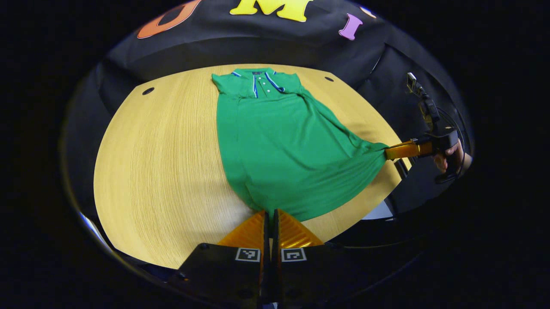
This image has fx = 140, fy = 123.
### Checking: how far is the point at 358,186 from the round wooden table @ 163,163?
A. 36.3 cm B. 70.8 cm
A

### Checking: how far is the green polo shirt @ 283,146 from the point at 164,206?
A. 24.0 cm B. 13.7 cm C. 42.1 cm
A

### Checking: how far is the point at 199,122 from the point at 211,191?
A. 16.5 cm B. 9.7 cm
A

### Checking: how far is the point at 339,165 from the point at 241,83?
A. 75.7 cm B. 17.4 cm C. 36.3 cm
C

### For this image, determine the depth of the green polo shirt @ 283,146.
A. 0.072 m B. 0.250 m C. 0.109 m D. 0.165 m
B

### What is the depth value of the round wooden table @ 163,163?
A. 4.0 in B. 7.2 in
B

